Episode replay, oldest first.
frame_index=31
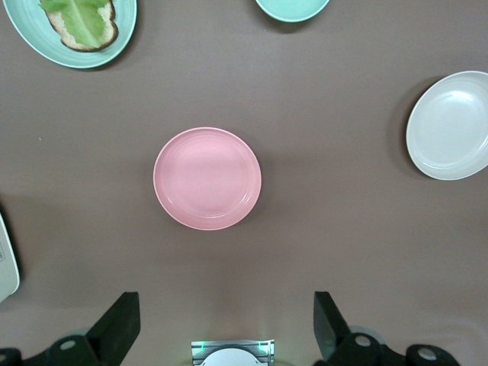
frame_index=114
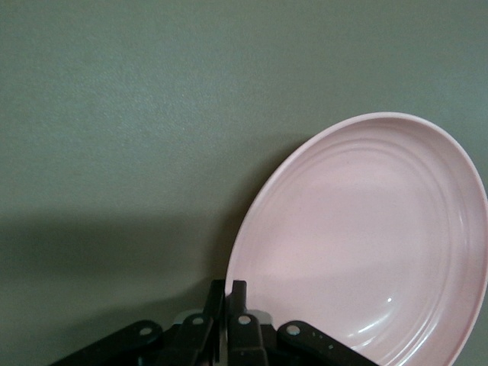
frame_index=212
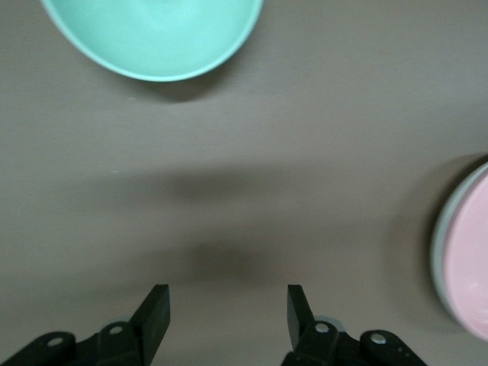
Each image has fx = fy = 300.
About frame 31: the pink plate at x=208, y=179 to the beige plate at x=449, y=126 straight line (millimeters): 468
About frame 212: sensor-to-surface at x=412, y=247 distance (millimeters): 301
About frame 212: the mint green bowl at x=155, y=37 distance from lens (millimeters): 224
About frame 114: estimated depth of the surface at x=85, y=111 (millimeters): 139
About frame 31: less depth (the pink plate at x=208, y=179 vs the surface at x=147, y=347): pink plate at x=208, y=179
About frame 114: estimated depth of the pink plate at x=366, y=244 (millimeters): 186
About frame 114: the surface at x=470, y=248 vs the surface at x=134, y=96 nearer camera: surface at x=134, y=96
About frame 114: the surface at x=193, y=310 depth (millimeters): 162
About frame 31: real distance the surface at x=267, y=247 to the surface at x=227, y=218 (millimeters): 114
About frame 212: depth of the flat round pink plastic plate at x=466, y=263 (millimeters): 305
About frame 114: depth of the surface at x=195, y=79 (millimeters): 158
